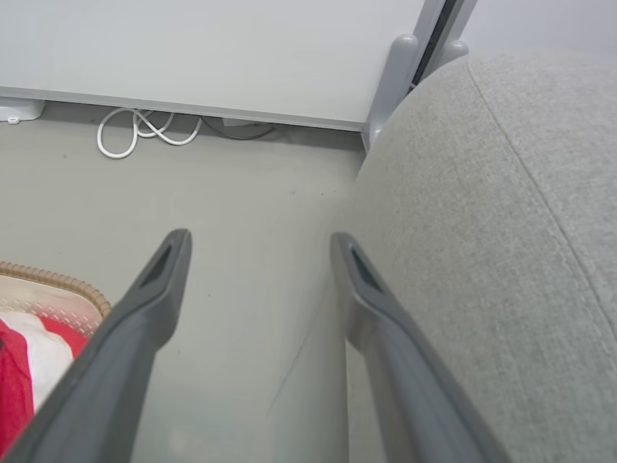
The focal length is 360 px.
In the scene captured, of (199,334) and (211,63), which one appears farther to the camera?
(211,63)

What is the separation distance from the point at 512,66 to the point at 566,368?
222 mm

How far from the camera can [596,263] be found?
0.509 feet

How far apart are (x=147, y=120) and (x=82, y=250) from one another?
0.326 meters

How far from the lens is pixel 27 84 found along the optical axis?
22.52 inches

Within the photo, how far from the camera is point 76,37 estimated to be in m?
0.518

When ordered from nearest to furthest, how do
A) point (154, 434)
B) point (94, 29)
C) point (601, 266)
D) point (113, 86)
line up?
1. point (601, 266)
2. point (154, 434)
3. point (94, 29)
4. point (113, 86)

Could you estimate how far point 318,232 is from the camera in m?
0.594

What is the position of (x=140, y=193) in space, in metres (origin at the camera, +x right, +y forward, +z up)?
(-0.290, 0.573, 0.066)

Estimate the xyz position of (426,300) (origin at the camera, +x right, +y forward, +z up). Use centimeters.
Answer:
(6.7, 21.5, -4.0)

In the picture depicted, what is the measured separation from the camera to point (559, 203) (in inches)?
7.02

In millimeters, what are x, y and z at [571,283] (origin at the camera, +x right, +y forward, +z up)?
(107, 155, -21)

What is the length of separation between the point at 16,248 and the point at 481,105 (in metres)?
0.599

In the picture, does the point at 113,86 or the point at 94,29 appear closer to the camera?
the point at 94,29

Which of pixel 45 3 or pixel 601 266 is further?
pixel 45 3

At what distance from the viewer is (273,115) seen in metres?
0.654

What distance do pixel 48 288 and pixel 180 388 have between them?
191mm

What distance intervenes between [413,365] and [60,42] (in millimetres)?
715

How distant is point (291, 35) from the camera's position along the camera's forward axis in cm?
54.5

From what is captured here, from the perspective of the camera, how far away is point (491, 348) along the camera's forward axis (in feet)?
0.545

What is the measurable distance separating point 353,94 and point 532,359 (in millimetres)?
567

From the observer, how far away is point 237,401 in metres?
0.408

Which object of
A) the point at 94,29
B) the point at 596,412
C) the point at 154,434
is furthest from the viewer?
the point at 94,29
